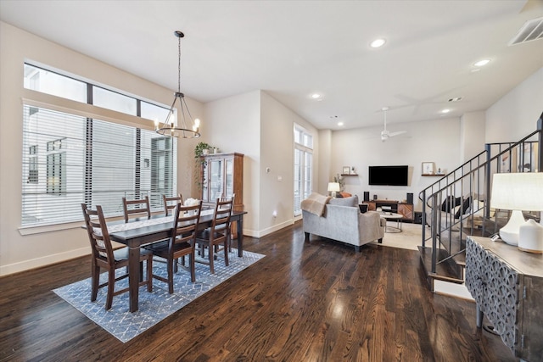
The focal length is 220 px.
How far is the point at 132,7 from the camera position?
2510mm

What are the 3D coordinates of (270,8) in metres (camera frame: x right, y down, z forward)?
(-0.01, -1.99, 2.51)

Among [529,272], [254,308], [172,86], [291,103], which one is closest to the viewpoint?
[529,272]

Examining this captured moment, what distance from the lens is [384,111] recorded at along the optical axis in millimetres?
6184

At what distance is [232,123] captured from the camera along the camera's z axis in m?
5.23

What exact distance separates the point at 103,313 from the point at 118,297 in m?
0.28

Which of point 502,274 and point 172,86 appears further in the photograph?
point 172,86

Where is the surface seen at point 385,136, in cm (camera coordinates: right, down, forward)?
(311, -123, 592)

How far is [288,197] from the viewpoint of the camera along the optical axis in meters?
6.12

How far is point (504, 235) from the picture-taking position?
1.86 metres

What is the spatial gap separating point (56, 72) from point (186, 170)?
8.78 feet

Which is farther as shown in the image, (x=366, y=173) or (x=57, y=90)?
(x=366, y=173)

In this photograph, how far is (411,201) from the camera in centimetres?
709

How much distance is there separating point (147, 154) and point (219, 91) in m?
2.09

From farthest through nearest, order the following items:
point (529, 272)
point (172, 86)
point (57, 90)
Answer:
point (172, 86), point (57, 90), point (529, 272)

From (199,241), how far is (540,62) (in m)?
6.06

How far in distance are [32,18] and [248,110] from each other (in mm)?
3369

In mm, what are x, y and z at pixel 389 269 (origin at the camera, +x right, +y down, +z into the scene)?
(1758, 1310, 3221)

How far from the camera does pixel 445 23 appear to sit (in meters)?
2.71

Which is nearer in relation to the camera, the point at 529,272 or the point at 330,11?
the point at 529,272

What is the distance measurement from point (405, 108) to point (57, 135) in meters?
7.51

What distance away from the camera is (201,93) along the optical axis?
198 inches

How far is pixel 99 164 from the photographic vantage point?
379 cm
